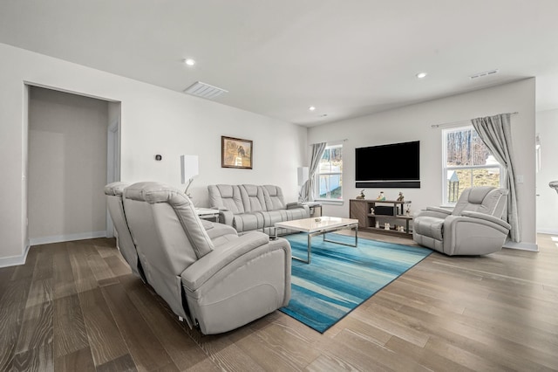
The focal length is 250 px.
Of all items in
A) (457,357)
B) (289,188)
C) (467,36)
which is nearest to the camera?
(457,357)

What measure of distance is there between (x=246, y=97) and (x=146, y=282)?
143 inches

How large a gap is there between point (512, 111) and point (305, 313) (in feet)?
15.6

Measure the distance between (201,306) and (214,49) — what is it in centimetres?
292

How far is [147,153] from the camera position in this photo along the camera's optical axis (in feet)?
13.6

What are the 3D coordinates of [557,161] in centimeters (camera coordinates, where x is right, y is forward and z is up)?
(574, 509, 51)

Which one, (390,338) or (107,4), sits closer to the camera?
(390,338)

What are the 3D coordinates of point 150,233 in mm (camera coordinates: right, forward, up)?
(-807, 1550, -298)

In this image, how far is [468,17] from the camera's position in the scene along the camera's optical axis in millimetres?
2459

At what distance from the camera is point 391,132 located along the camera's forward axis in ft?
18.1

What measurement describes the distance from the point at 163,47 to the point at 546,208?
7.73 meters

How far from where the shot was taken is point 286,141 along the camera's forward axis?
6.59 metres

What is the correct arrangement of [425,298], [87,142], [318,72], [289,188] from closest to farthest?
[425,298] → [318,72] → [87,142] → [289,188]

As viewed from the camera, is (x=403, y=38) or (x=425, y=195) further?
(x=425, y=195)

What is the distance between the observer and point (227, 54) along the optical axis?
320cm

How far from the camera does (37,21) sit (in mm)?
2574

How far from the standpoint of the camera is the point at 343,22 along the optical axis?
2539mm

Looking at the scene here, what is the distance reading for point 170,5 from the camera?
2.32 m

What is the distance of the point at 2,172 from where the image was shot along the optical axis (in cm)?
300

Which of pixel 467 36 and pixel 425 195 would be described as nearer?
pixel 467 36

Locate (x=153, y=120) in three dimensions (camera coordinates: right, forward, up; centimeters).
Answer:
(-215, 423, 113)

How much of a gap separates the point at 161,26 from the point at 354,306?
332 centimetres

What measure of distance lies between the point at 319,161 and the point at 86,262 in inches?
216
